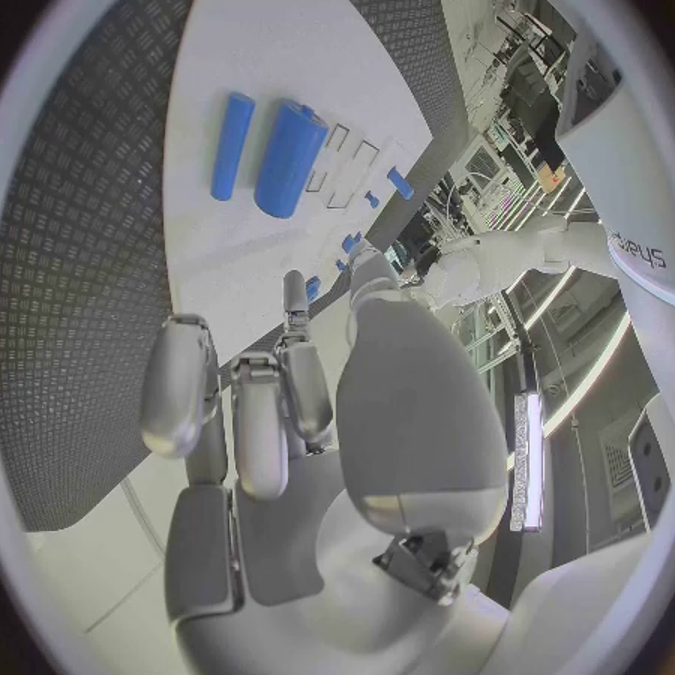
Input: Find the depth of the spot at pixel (x=419, y=131).
A. 33 mm
B. 119 mm
C. 226 mm
D. 62 mm
Output: C
Input: Guess how far the spot at pixel (x=416, y=234) is from the lens.
A. 3198 mm
B. 1716 mm
C. 921 mm
D. 494 mm
Output: B
Input: Not the pixel distance, the real one: how far is the spot at pixel (x=414, y=174) from the spot at pixel (x=419, y=131)?
A. 144 mm
B. 84 mm
C. 49 mm
Output: A
Input: Looking at this photo, what's the depth of the spot at pixel (x=438, y=129)?
A. 263 mm
B. 130 mm
Output: A
Input: How distant is the spot at pixel (x=240, y=213) from the spot at pixel (x=416, y=234)?
A. 623 mm
B. 1089 mm
C. 3333 mm
D. 1905 mm
Output: D
Input: From the viewpoint of this shot, is the spot at pixel (x=240, y=213) under 300 mm away?
A. No
B. Yes
Output: B
